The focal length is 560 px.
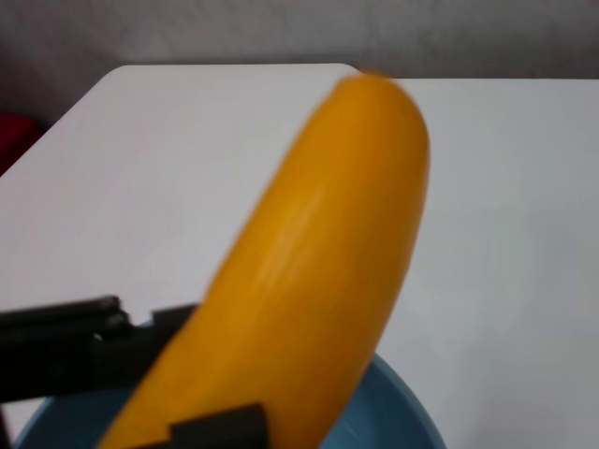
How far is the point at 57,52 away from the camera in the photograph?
677 mm

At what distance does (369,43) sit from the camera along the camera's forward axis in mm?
505

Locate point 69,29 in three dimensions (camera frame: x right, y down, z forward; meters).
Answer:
(-0.262, -0.219, 0.636)

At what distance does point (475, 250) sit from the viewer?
34.8 cm

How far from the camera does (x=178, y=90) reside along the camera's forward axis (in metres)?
0.572

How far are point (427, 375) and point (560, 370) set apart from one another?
6.6 cm

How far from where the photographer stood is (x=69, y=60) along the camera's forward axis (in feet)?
2.227

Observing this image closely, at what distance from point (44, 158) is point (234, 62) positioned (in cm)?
21.0

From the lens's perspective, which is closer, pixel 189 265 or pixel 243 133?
pixel 189 265

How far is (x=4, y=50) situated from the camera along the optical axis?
70.5cm

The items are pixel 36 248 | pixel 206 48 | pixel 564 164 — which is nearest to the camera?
pixel 564 164

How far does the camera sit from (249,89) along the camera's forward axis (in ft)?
1.765

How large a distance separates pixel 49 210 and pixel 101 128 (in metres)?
0.109

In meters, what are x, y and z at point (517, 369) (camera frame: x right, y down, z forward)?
(0.109, 0.074, 0.295)

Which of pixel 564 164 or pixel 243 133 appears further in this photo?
pixel 243 133

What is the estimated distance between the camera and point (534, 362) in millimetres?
294

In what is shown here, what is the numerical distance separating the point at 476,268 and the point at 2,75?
2.233ft

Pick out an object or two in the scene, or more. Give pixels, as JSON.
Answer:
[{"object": "banana", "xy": [304, 282]}]
